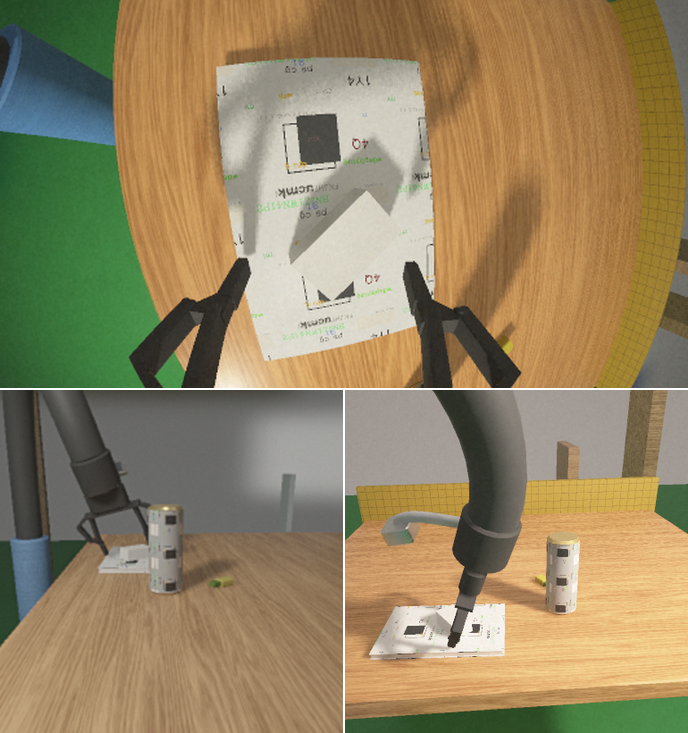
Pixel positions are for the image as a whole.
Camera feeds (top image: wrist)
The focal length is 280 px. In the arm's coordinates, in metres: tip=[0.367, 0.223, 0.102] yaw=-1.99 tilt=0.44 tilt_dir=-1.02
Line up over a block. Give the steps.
Block: pixel (344, 243)
Spot straight below the gripper: (318, 258)
Gap right in the image ~ 0.010 m
Gap up in the image ~ 0.014 m
Image right, in the arm's axes = (cos(yaw), sin(yaw)) = (cos(-1.99), sin(-1.99)) = (-0.407, -0.913)
Image up, in the arm's axes = (-sin(yaw), cos(yaw)) = (0.913, -0.407)
Move = gap right * image right + gap up * image up = 0.010 * (-0.407, -0.913) + 0.014 * (0.913, -0.407) = (0.009, -0.015) m
Goal = tip + move = (0.367, 0.223) + (0.009, -0.015) = (0.376, 0.208) m
Length of the move = sqrt(0.009**2 + (-0.015)**2) = 0.017 m
Lined up already (within 0.02 m)? 0.017 < 0.02, so yes
